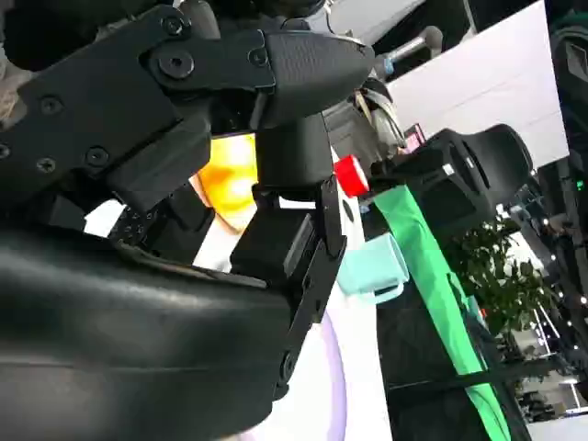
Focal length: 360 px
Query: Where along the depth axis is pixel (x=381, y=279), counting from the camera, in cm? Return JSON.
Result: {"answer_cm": 49.8}
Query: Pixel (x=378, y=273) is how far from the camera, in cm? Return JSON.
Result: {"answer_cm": 49.8}
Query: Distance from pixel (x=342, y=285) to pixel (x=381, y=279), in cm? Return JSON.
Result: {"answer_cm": 5.8}
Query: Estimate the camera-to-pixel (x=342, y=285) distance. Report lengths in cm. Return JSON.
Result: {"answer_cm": 52.2}
